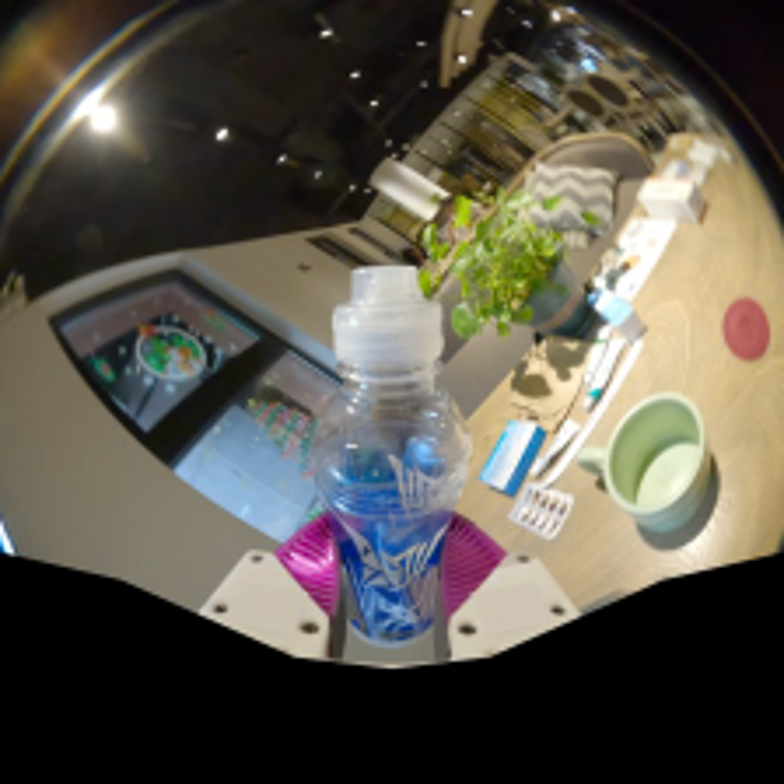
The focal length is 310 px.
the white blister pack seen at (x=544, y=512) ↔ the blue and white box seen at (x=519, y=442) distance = 116 mm.
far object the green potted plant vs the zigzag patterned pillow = The zigzag patterned pillow.
